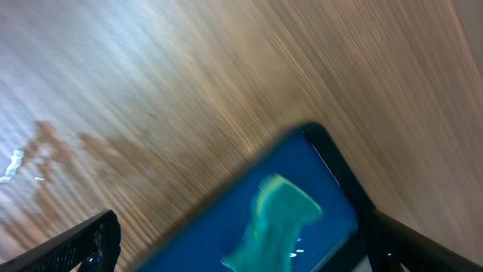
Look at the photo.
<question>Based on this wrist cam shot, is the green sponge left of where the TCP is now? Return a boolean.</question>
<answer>False</answer>
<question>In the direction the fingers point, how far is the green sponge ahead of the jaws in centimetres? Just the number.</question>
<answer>13.0</answer>
